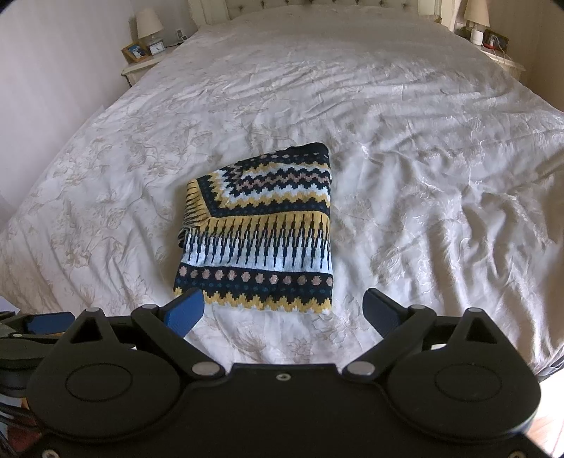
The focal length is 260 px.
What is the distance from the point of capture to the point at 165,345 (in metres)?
0.065

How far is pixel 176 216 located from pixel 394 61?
826 millimetres

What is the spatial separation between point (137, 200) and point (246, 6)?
1.532 meters

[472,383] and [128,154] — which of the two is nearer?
[472,383]

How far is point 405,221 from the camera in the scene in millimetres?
358

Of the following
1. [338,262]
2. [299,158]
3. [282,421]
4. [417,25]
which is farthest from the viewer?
[417,25]

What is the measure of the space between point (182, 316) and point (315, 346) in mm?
240

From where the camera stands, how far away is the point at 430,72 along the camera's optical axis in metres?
0.648

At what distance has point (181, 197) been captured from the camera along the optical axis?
43.5 centimetres

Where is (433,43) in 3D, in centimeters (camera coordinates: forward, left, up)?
(78.7, -61.7, 80.4)

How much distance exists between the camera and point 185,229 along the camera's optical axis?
342mm

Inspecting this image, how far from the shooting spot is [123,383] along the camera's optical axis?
0.151ft

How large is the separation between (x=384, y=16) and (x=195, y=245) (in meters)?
1.405

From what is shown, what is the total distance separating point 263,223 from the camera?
34.8 centimetres

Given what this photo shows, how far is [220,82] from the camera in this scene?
0.703m

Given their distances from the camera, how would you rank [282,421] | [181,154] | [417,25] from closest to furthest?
[282,421], [181,154], [417,25]

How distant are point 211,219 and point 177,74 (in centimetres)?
80.1

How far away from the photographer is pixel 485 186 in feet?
1.240

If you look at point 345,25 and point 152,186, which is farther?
point 345,25

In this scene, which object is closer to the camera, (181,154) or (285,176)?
(285,176)

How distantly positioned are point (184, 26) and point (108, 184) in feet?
5.176

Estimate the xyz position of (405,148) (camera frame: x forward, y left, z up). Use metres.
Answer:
(0.450, -0.221, 0.156)

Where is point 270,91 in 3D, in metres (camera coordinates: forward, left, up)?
(0.627, 0.046, 0.368)
